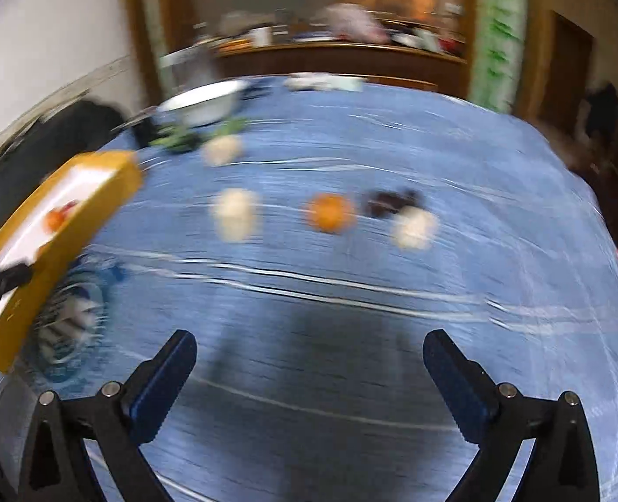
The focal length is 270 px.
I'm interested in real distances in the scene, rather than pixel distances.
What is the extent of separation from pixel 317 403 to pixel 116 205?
303mm

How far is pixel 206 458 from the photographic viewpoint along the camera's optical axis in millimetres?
105

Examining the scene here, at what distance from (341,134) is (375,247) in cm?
19.9

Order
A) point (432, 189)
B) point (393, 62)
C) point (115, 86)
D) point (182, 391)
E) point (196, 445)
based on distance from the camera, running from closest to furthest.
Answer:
point (196, 445) < point (182, 391) < point (432, 189) < point (393, 62) < point (115, 86)

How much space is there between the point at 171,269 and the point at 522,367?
0.267 m

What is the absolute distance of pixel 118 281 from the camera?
0.190m

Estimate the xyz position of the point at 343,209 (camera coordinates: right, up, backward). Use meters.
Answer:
(0.027, 0.032, -0.203)

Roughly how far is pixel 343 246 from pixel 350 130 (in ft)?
0.698

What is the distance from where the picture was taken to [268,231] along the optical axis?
0.715 feet

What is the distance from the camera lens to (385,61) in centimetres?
68.6

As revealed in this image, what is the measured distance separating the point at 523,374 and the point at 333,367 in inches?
5.00

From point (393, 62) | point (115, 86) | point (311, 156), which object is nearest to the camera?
point (311, 156)

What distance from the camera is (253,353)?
0.149 metres

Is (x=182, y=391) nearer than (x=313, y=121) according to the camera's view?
Yes

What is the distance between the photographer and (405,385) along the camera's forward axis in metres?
0.129

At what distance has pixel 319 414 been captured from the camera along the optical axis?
0.402 ft

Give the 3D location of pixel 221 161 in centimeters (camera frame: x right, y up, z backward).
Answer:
(-10.1, 10.5, -29.1)

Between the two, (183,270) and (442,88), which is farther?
(442,88)

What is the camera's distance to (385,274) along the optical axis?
18.2 cm

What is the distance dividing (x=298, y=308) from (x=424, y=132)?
0.322 metres

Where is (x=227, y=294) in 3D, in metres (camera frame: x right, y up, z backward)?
(-0.056, -0.030, -0.178)

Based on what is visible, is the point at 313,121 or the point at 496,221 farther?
the point at 313,121

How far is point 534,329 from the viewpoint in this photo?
13.7 cm
